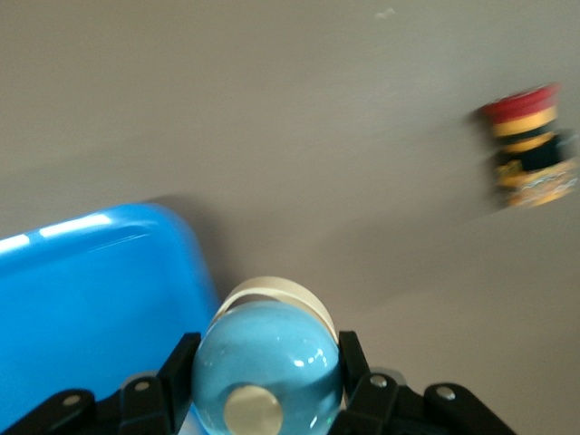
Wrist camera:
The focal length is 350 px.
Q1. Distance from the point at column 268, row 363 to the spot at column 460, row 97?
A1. approx 239 mm

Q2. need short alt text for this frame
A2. Wrist view of gripper at a round object

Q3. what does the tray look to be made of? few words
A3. Glossy plastic, by the look of it

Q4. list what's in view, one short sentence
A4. A blue tray, a shiny light blue round object with a cream ring, black gripper fingers, and a small striped item on a grey surface.

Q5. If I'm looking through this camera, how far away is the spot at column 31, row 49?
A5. Approximately 236 mm.

